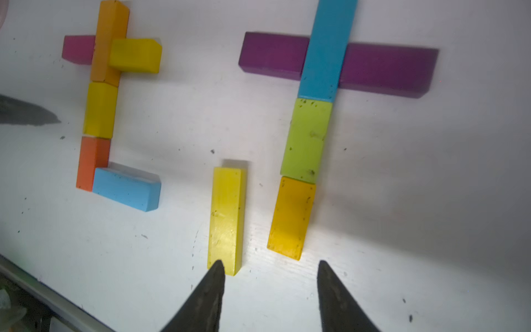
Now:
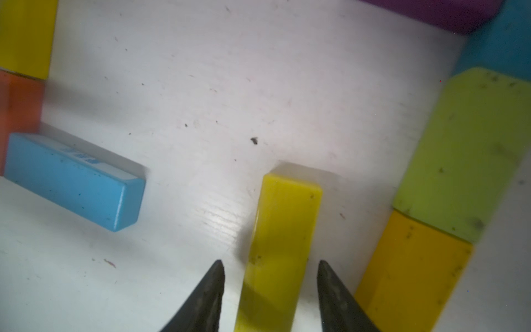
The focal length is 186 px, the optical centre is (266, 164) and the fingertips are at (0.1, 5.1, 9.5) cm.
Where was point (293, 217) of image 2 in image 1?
[229, 187]
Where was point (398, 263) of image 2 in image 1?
[280, 200]
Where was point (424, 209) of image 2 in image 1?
[286, 169]
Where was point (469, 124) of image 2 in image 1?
[298, 124]
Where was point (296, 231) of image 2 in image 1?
[232, 194]
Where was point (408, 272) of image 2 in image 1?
[285, 204]
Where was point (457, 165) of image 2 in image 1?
[297, 144]
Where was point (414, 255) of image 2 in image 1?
[286, 195]
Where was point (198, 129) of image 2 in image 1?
[185, 150]
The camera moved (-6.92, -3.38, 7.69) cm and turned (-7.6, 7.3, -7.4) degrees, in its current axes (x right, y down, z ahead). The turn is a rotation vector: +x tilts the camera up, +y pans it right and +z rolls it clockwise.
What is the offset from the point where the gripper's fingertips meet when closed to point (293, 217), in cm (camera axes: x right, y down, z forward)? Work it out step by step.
Match in image 1: (229, 187)
Lens distortion: small
Corrected for the turn = (229, 187) rotated by (7.6, -7.3, 7.4) degrees = (203, 156)
Parallax in x = 203 − 293 = -90 px
Pixels from centre = 203 − 266 = -63 px
Depth = (focal length × move right − pixels from centre × move ahead) / parallax = (186 × (-6.92) − (-63) × 7.69) / (-90) = (-1287.12 − (-484.47)) / (-90) = -802.65 / (-90) = 8.9 cm
Right of the camera ≈ 1.3 cm
Down from the camera ≈ 2.4 cm
Offset = (right, down, depth) − fingertips = (1.3, 2.4, 8.9) − (0.1, 5.1, 9.5) = (1.2, -2.7, -0.6) cm
Is that point where the fingertips would close? no
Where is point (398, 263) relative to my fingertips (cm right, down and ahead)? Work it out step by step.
Match in image 1: (280, 200)
Lens distortion: small
Corrected for the turn = (280, 200) rotated by (7.6, -7.3, 7.4) degrees = (253, 175)
Parallax in x = 253 − 398 = -145 px
Pixels from centre = 253 − 266 = -13 px
Depth = (focal length × move right − pixels from centre × move ahead) / parallax = (186 × (-6.92) − (-13) × 7.69) / (-145) = (-1287.12 − (-99.97)) / (-145) = -1187.15 / (-145) = 8.2 cm
Right of the camera ≈ 5.9 cm
Down from the camera ≈ 4.1 cm
Offset = (right, down, depth) − fingertips = (5.9, 4.1, 8.2) − (0.1, 5.1, 9.5) = (5.8, -1.0, -1.3) cm
Is that point where the fingertips would close? no
